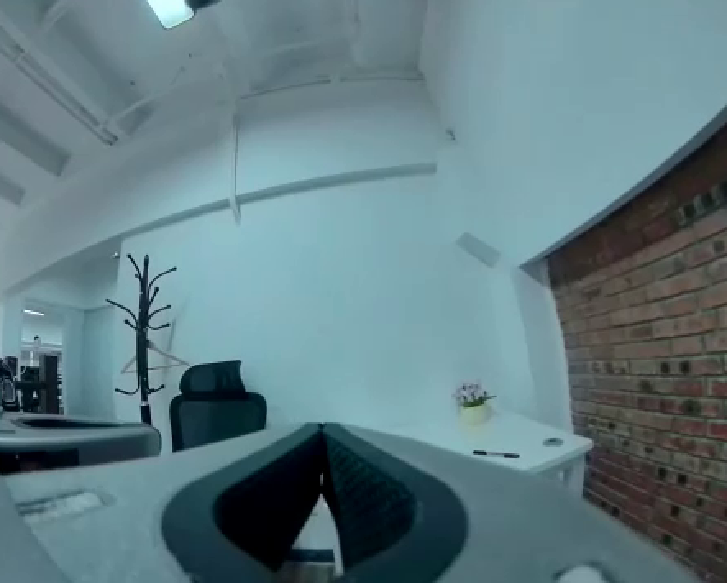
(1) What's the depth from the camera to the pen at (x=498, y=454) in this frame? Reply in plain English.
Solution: The pen at (x=498, y=454) has a depth from the camera of 0.68 m.
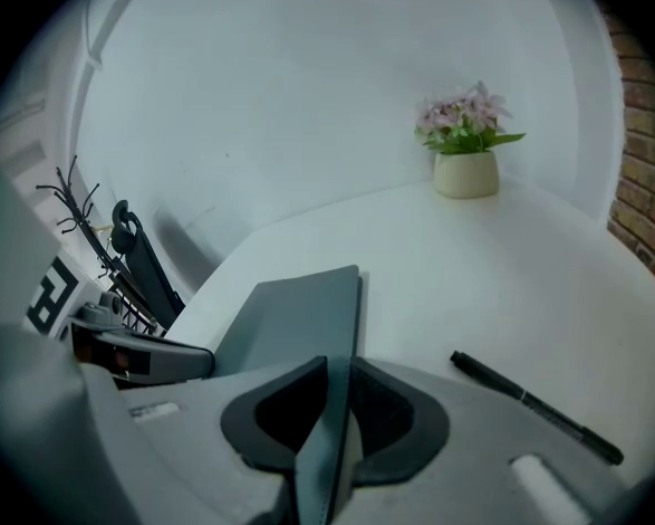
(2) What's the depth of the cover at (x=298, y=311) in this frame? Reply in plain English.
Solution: The cover at (x=298, y=311) has a depth from the camera of 0.16 m.
